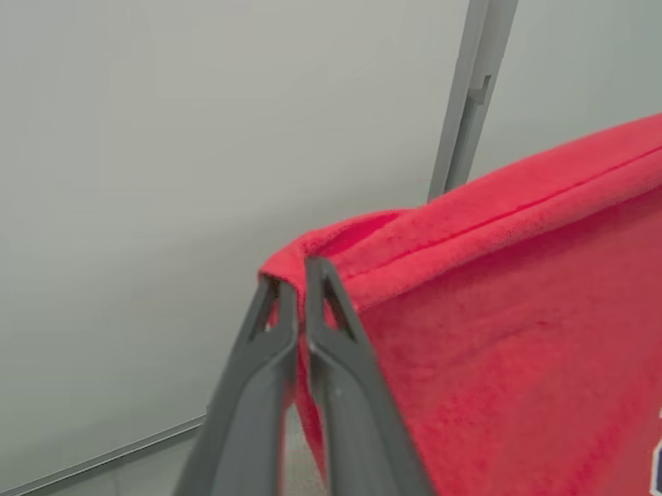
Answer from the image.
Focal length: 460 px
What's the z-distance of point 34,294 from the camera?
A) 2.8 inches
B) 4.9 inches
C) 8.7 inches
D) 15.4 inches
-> D
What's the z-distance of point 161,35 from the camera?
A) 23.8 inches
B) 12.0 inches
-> B
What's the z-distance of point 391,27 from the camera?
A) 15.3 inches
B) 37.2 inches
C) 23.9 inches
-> A
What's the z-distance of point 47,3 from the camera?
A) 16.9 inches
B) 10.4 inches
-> B
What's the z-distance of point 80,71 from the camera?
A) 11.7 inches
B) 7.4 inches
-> A
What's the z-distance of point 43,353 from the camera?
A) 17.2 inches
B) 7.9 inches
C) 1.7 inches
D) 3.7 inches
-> A
